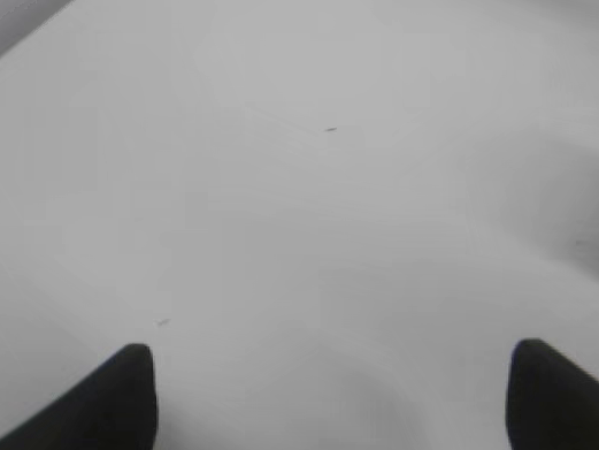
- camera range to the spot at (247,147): 26.5 cm
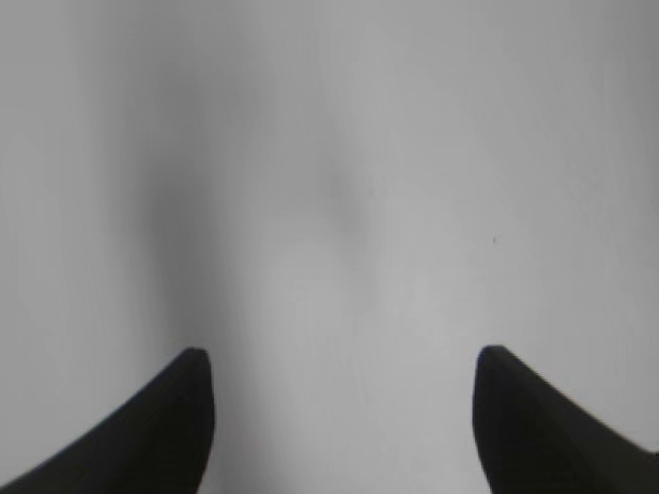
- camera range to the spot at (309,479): 36.5 cm
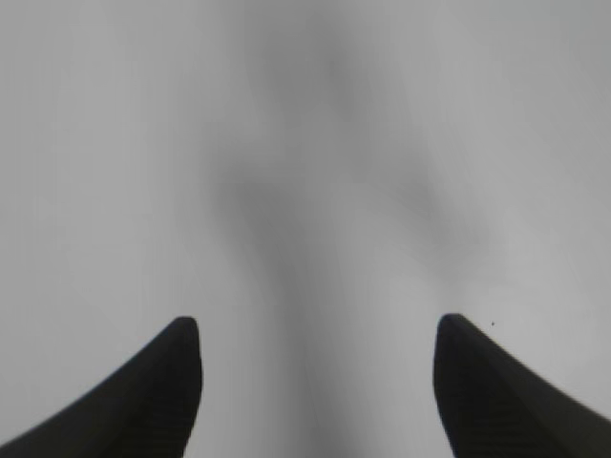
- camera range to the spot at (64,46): 29.9 cm
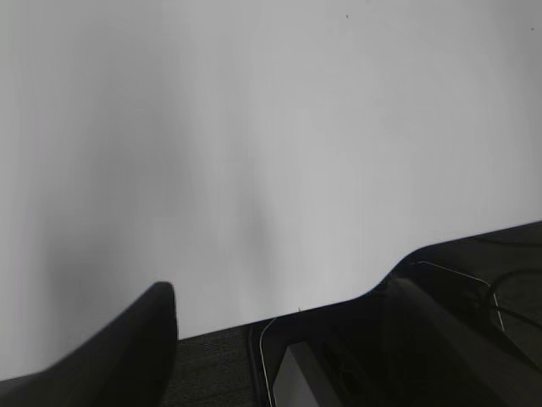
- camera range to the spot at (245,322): 27.9 cm
